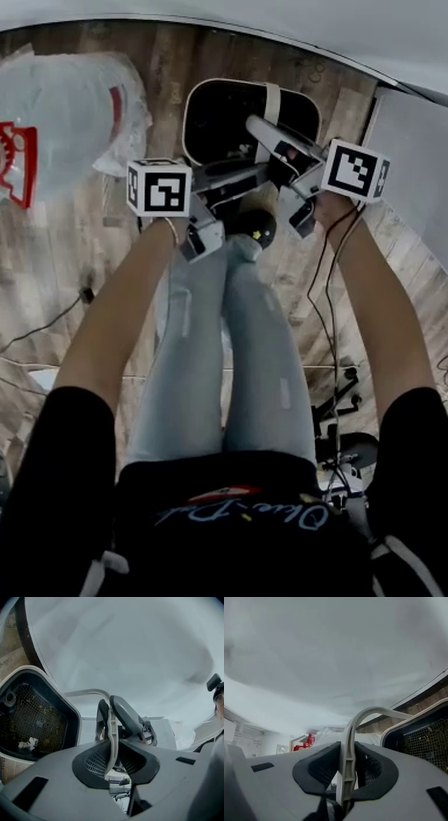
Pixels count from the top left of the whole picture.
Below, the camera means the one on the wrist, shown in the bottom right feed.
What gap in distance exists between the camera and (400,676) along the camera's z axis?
0.554 ft

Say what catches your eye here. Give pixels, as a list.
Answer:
- handle (348, 743)
- container (437, 743)

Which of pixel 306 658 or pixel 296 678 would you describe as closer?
pixel 306 658

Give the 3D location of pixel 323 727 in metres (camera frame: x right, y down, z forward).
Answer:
(-0.126, 0.189, 0.801)

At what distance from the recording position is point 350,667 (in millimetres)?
170

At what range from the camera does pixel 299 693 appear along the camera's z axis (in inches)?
11.23

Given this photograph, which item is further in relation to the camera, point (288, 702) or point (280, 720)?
point (280, 720)

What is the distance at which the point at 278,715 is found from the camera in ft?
1.802

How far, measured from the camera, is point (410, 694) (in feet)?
0.779

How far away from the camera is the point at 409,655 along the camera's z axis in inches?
4.25

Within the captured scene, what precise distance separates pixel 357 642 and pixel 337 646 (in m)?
0.038

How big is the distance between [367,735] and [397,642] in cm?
44.8

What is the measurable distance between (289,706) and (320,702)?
0.192 m

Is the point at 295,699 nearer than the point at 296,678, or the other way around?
the point at 296,678

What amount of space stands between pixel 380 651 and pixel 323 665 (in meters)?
0.129

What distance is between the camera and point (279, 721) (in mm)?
713

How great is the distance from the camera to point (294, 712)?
18.68 inches

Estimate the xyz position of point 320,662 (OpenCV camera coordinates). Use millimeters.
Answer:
(-38, -106, 163)
